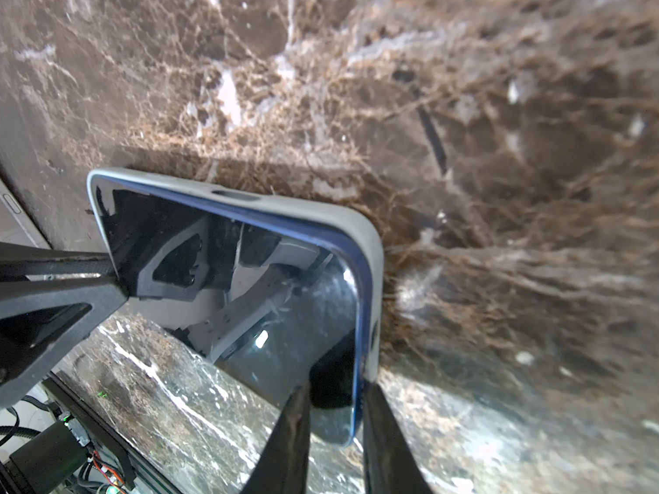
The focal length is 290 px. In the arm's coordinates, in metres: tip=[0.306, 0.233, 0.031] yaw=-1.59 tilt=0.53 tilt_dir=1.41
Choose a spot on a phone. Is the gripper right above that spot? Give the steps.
Phone: at (255, 273)
Spot straight below the gripper: (334, 398)
Offset right in the picture ≈ -0.032 m
Offset up in the picture ≈ 0.033 m
Picture right, in the arm's axes = (cos(yaw), sin(yaw)) = (cos(-1.59), sin(-1.59)) = (-0.019, -1.000)
Picture up, in the arm's axes = (-sin(yaw), cos(yaw)) = (1.000, -0.019)
Move = offset right * picture right + offset up * picture up = -0.032 * (-0.019, -1.000) + 0.033 * (1.000, -0.019) = (0.034, 0.031) m
New position = tip + move = (0.306, 0.233) + (0.034, 0.031) = (0.340, 0.264) m
Length of the move = sqrt(0.034^2 + 0.031^2) = 0.046 m
Lined up (within 0.02 m)? 0.046 >= 0.02, so no
